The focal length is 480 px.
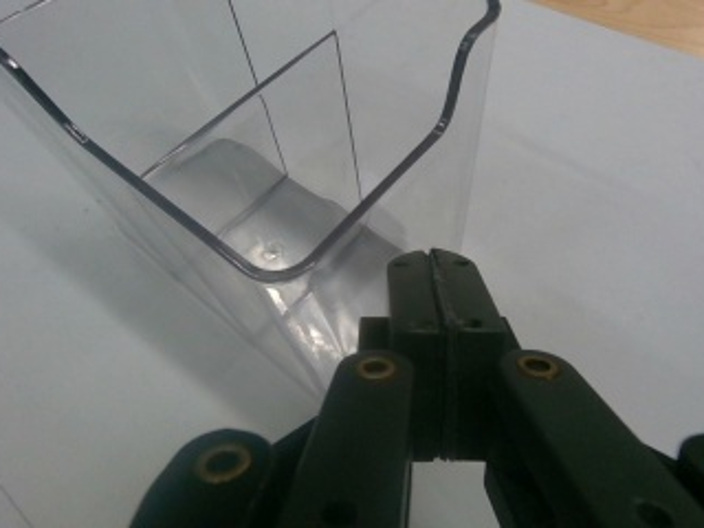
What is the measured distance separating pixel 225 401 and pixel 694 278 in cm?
16.2

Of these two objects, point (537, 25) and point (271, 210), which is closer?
point (271, 210)

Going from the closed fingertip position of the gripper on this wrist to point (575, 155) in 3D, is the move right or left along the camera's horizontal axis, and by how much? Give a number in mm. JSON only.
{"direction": "right", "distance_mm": 75}

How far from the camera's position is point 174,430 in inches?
5.92

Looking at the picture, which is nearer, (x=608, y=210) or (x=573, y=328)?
(x=573, y=328)

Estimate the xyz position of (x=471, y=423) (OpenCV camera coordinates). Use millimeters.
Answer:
(19, 26, 76)

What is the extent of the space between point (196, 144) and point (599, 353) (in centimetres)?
18.3

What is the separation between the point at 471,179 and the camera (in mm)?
184

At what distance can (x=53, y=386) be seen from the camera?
6.41 inches

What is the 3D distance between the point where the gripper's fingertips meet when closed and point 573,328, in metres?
0.07

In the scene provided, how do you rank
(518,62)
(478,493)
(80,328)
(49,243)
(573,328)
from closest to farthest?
(478,493), (573,328), (80,328), (49,243), (518,62)

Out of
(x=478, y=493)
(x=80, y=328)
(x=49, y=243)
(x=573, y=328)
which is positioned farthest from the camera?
(x=49, y=243)

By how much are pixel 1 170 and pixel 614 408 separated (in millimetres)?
264

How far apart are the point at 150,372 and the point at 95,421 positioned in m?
0.02

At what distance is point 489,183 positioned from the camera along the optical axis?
0.612ft

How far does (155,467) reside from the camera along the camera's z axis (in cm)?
14.5

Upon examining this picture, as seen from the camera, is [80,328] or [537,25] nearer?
[80,328]

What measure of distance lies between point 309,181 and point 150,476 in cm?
11.8

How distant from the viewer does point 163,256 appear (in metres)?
0.17

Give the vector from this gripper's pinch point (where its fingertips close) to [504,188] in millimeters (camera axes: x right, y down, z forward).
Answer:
(44, -36, 73)

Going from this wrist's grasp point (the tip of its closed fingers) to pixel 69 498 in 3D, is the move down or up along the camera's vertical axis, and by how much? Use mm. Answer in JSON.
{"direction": "down", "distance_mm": 62}

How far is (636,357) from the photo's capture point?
0.14 m

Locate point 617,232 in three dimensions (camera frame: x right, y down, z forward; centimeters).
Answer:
(9.7, -1.2, 16.8)

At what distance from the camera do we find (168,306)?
6.84 inches

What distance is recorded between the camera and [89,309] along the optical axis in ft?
0.58

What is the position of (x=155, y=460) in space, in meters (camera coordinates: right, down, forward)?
(-0.059, 0.059, 0.146)
